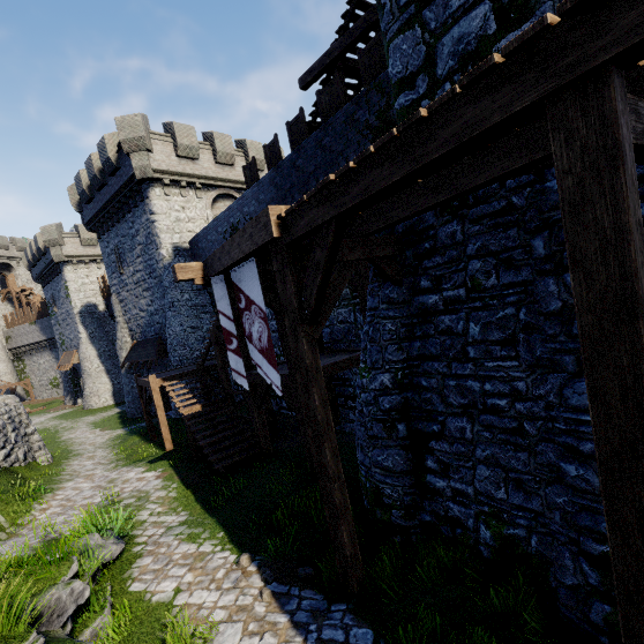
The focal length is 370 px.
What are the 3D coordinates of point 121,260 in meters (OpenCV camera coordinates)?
(-13.57, -4.11, 25.50)

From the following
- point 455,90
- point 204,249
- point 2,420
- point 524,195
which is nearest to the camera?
point 455,90

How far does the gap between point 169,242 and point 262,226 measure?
18.2m

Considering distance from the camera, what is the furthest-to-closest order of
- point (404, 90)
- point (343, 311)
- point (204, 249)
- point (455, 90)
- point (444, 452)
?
point (204, 249)
point (343, 311)
point (404, 90)
point (444, 452)
point (455, 90)

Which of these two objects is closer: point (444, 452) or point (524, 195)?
point (524, 195)

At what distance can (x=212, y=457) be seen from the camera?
11.9 metres

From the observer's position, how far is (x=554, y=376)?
462 centimetres

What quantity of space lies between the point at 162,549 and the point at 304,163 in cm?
1158

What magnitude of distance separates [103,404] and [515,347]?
3853 cm

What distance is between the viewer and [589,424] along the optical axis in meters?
4.26

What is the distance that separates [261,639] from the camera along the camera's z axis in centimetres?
501

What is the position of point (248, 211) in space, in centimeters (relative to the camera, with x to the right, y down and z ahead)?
(-312, -466, 1606)

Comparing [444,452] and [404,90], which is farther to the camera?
[404,90]

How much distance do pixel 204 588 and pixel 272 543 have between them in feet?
4.41

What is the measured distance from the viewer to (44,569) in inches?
237

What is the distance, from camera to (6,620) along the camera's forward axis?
13.3ft

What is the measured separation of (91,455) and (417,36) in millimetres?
20818

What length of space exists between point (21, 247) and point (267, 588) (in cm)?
6686

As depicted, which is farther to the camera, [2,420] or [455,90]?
[2,420]

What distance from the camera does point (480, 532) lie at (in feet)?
17.7

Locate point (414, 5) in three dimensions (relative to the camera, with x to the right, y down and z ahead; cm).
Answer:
(151, -510, 618)

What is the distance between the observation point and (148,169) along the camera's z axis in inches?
815

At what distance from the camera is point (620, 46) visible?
1950 millimetres
